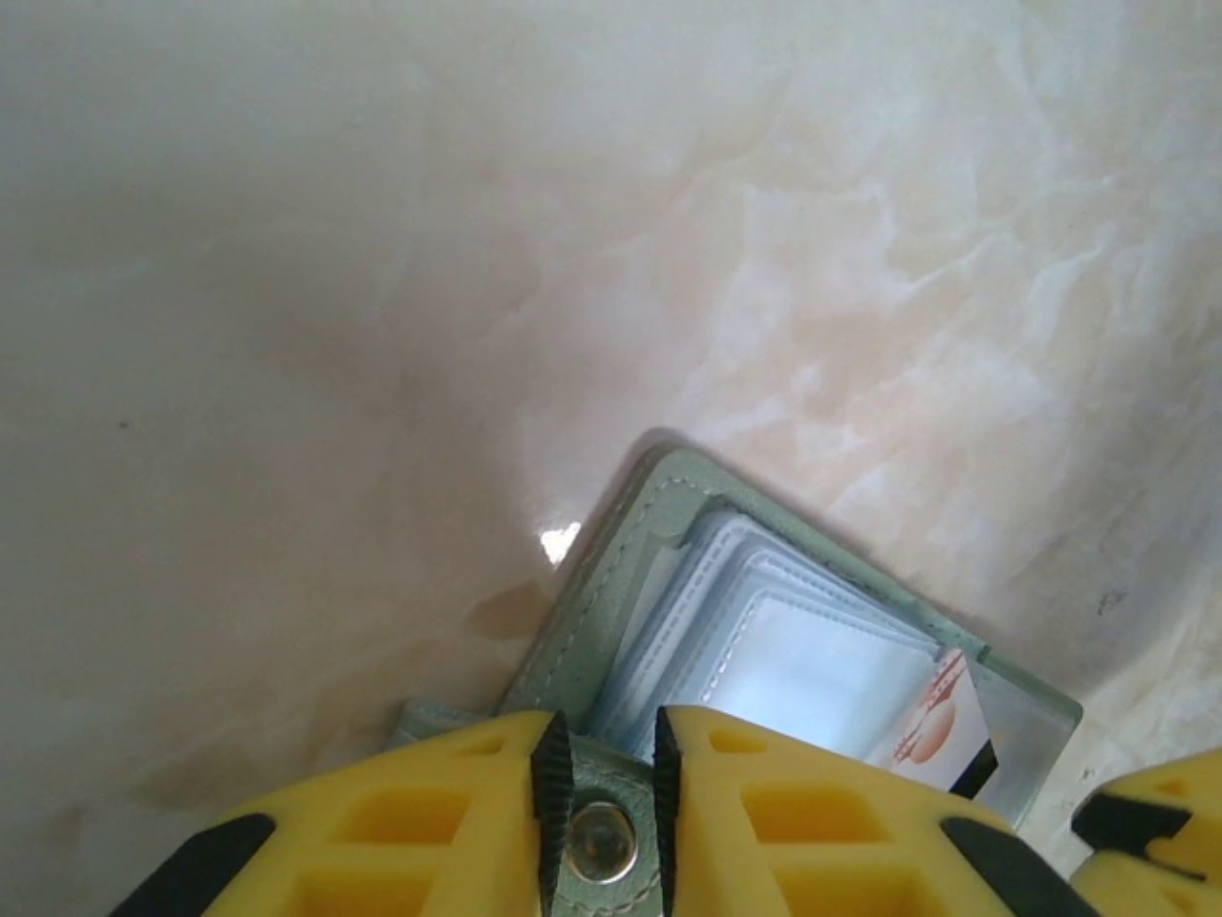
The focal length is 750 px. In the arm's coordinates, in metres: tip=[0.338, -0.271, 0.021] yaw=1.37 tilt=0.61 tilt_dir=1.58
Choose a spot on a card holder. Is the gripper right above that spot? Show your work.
Card holder: at (766, 661)
Where the gripper would land: (601, 735)
Offset right in the image ≈ 0.026 m
Offset up in the image ≈ 0.003 m
Image right, in the arm's axes = (cos(yaw), sin(yaw)) = (cos(1.37), sin(1.37)) = (0.199, 0.980)
Image up, in the arm's axes = (-sin(yaw), cos(yaw)) = (-0.980, 0.199)
Move = offset right × image right + offset up × image up = 0.026 × (0.199, 0.980) + 0.003 × (-0.980, 0.199) = (0.002, 0.026) m
New position = tip + move = (0.338, -0.271) + (0.002, 0.026) = (0.340, -0.245) m
Length of the move = √(0.002² + 0.026²) = 0.026 m
Lined up (within 0.02 m)? 0.026 ≥ 0.02, so no
